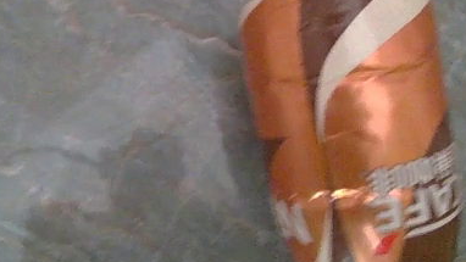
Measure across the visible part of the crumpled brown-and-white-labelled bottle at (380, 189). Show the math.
True size ≈ 5.4 cm
Opposite edges: (272, 205), (458, 178)
Size in the image = √((458 - 272)² + (205 - 178)²) = 188 px
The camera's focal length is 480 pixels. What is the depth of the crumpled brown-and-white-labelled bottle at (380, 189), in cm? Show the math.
Depth = focal length · true size / size in the image = 480 · 5.4 / 188 = 13.8 cm
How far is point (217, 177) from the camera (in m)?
0.18
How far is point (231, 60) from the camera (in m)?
0.19
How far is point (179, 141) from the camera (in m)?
0.18
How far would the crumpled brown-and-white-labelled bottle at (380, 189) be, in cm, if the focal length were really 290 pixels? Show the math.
Depth = focal length · true size / size in the image = 290 · 5.4 / 188 = 8.3 cm
